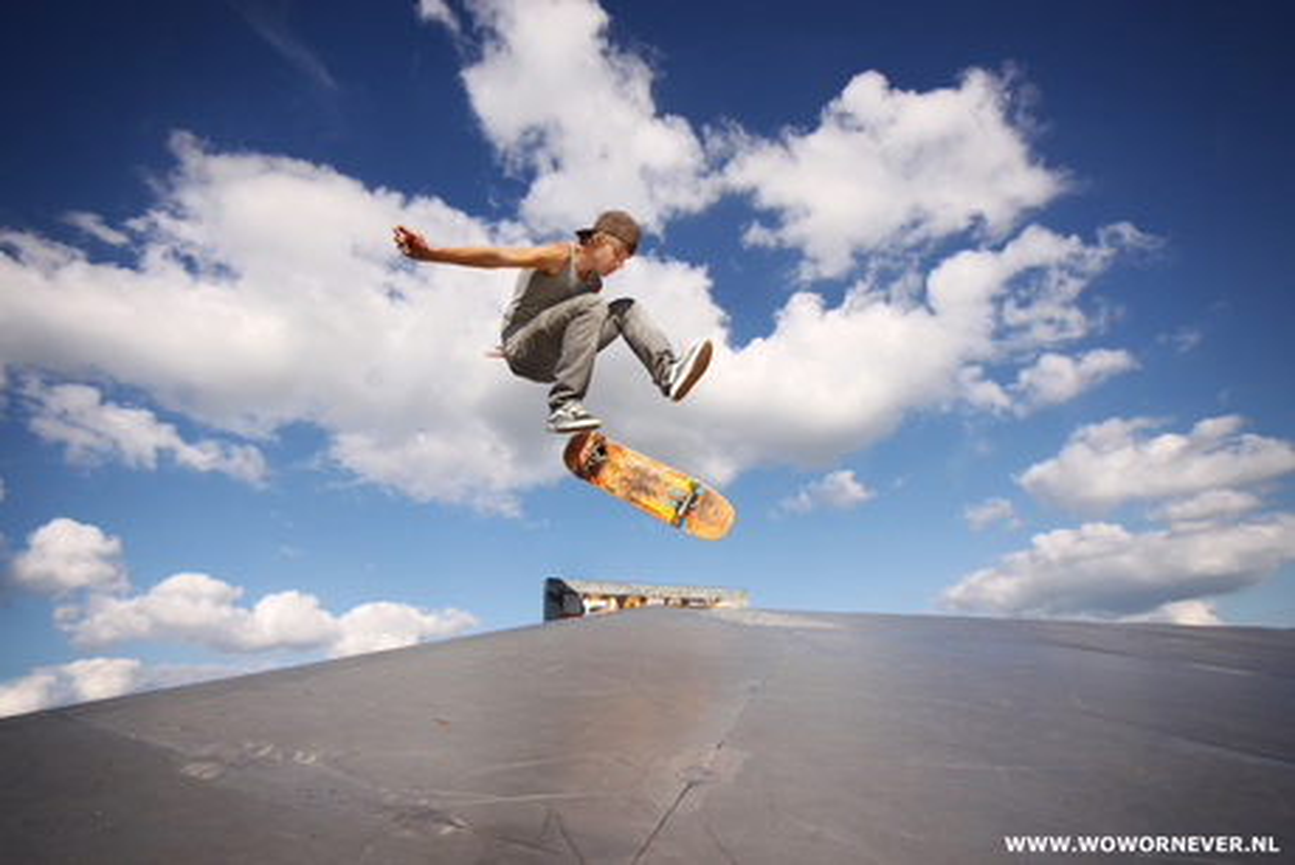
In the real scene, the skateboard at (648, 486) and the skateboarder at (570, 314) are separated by 3.5 feet, point to point.
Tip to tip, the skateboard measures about 3.0 feet.
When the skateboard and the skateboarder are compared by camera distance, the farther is the skateboard.
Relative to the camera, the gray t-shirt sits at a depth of 9.3 feet.
